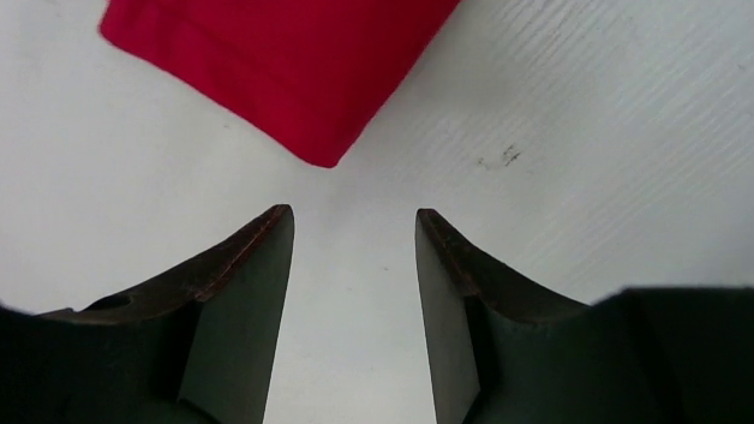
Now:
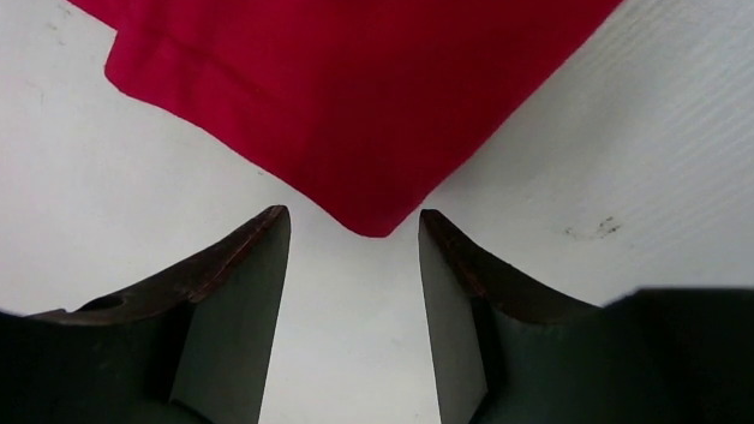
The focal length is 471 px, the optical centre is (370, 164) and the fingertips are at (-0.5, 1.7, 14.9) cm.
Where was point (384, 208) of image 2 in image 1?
[332, 142]
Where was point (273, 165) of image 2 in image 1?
[242, 110]
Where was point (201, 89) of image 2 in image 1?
[178, 44]
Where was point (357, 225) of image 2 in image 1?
[311, 158]
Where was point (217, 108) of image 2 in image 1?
[193, 60]
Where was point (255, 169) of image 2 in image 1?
[227, 115]
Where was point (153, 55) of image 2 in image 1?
[140, 16]
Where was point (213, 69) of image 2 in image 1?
[189, 27]
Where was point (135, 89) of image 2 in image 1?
[125, 44]
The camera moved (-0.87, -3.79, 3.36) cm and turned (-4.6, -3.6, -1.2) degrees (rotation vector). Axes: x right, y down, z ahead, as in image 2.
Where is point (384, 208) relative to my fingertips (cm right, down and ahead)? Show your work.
Same point in image 1: (332, 142)
Lens distortion: small
Without the rotation = (332, 142) rotated by (4.6, 3.6, 1.2) degrees = (362, 104)
Shift in y = 104 − 208 = -104 px
Pixels from centre = 104 − 164 = -60 px
Depth = (focal length × move down − pixels from centre × move ahead) / shift = (471 × (-3.79) − (-60) × 3.36) / (-104) = (-1785.09 − (-201.6)) / (-104) = -1583.49 / (-104) = 15.2 cm
Right of the camera = (x − centre x) × depth / focal length = (384 − 370) × 15.2 / 471 = 0.5 cm
Down from the camera = (y − centre y) × depth / focal length = (208 − 164) × 15.2 / 471 = 1.4 cm
Offset = (right, down, depth) − fingertips = (0.5, 1.4, 15.2) − (-0.5, 1.7, 14.9) = (1.0, -0.3, 0.3) cm
Between the fingers? yes
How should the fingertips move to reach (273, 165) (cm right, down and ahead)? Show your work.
Same point in image 1: (242, 110)
Lens distortion: small
Without the rotation = (242, 110) rotated by (4.6, 3.6, 1.2) degrees = (273, 70)
Shift in y = 70 − 165 = -95 px
Pixels from centre = 70 − 164 = -94 px
Depth = (focal length × move down − pixels from centre × move ahead) / shift = (471 × (-3.79) − (-94) × 3.36) / (-95) = (-1785.09 − (-315.84)) / (-95) = -1469.25 / (-95) = 15.5 cm
Right of the camera = (x − centre x) × depth / focal length = (273 − 370) × 15.5 / 471 = -3.2 cm
Down from the camera = (y − centre y) × depth / focal length = (165 − 164) × 15.5 / 471 = 0.0 cm
Offset = (right, down, depth) − fingertips = (-3.2, 0.0, 15.5) − (-0.5, 1.7, 14.9) = (-2.7, -1.7, 0.6) cm
Between the fingers? no
